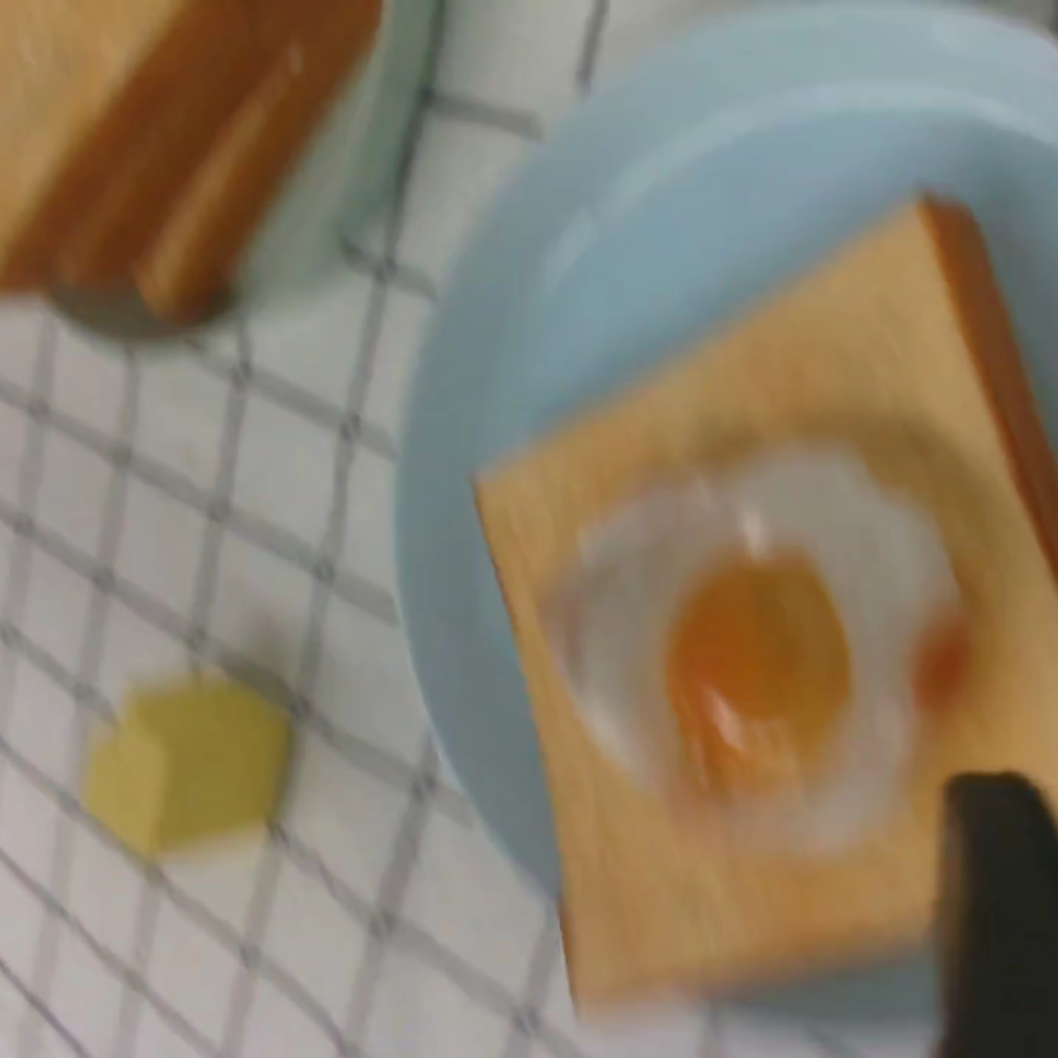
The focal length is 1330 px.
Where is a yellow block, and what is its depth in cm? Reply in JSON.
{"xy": [187, 766], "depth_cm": 34.5}
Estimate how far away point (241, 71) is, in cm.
28.6
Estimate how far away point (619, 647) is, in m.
0.217
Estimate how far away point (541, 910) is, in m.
0.310
